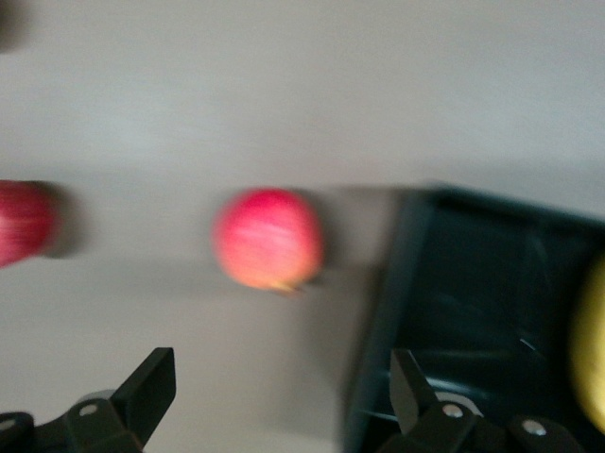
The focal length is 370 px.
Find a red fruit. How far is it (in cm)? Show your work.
Pixel: (268, 240)
Opposite edges: (263, 288), (273, 189)
Size in the image = sqrt((273 - 263)^2 + (288 - 189)^2) = 100 px
Physical size ≈ 7.3 cm
Depth = focal length * physical size / size in the image = 370 * 7.3 / 100 = 27.0 cm
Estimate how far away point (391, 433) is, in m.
0.346
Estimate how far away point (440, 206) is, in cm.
30.9
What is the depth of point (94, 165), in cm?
31.9
